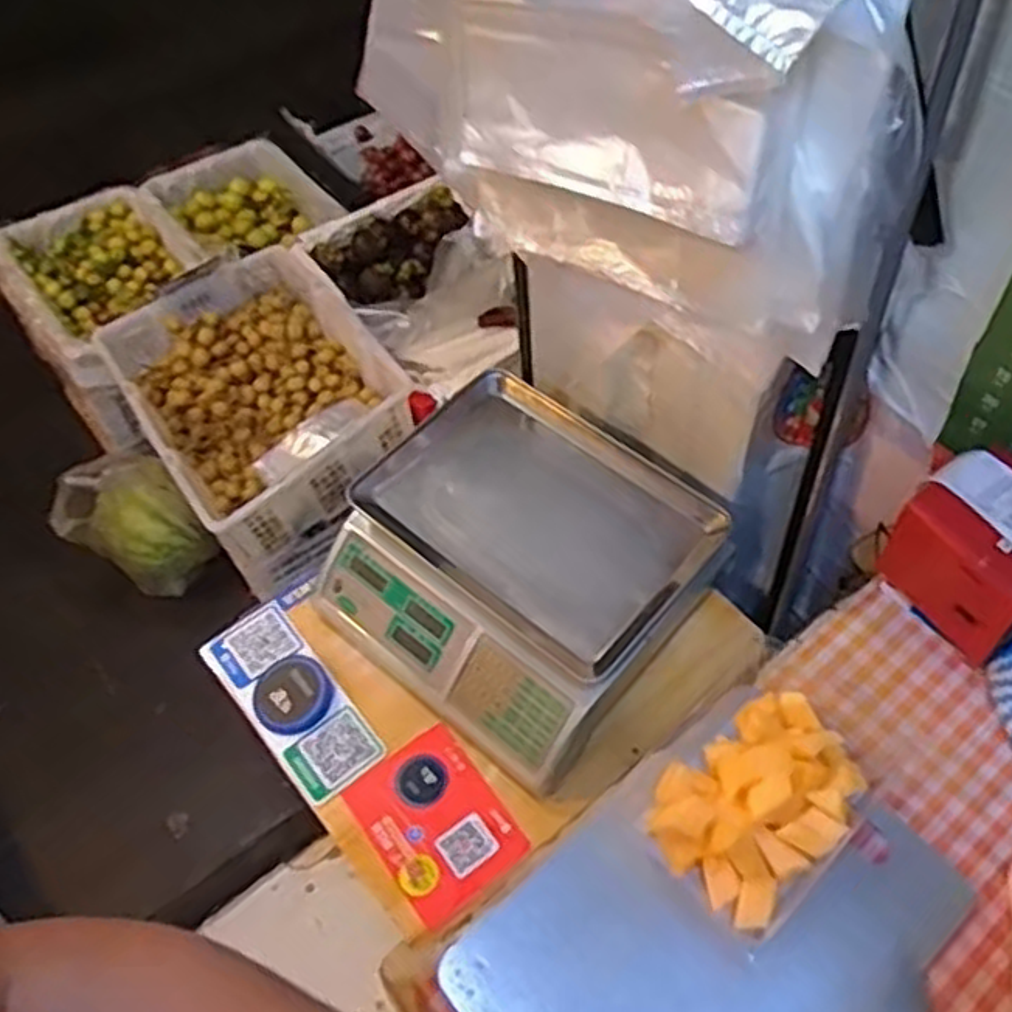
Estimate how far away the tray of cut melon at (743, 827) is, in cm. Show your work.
Endpoints: (673, 874), (824, 723)
Real size ≈ 16.6 cm
Apparent size = √((824 − 673)² + (874 − 723)²) = 214 px
Focal length ≈ 980 px
Distance = focal length × real size / apparent size = 980 × 16.6 / 214 = 76.0 cm
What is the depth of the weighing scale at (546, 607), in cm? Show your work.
Endpoints: (375, 464), (642, 673)
Real size ≈ 36.1 cm
Apparent size = √((642 − 375)² + (673 − 464)²) = 339 px
Distance = focal length × real size / apparent size = 980 × 36.1 / 339 = 104.4 cm
